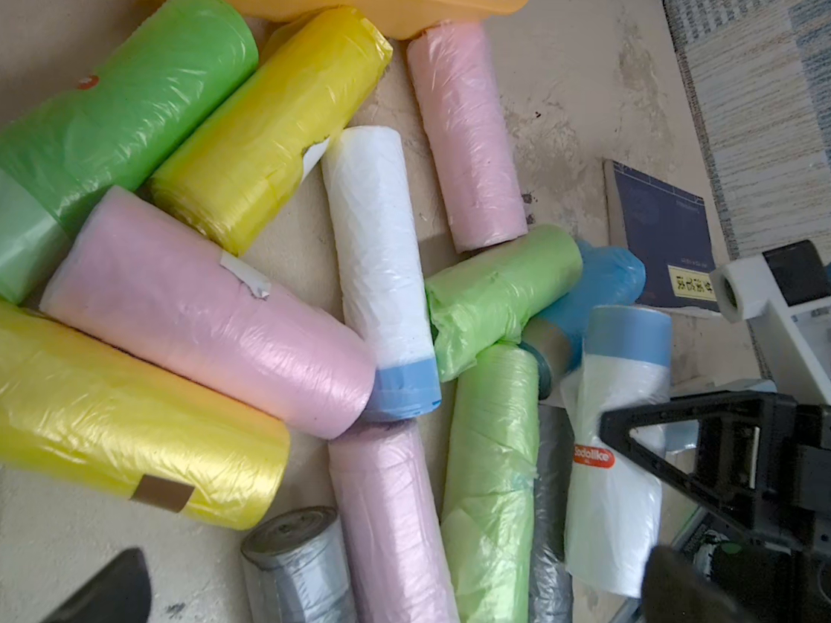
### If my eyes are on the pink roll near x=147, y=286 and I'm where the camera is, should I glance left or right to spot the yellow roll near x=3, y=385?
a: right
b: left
b

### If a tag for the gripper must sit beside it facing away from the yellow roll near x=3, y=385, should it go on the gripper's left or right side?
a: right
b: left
a

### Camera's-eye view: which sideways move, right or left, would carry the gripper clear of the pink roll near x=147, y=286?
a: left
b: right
b

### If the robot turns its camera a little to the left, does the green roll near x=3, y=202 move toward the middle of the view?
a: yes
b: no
a

